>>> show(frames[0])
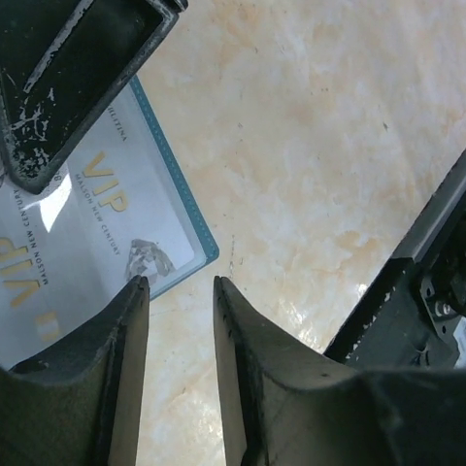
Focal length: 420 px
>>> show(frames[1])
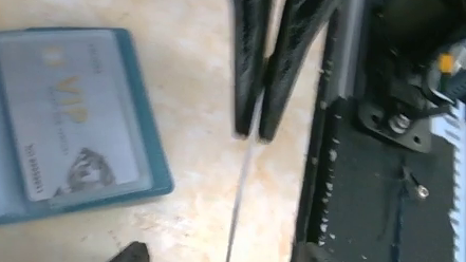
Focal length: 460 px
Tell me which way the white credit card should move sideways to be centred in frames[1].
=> right
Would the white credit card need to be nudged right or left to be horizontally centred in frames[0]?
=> right
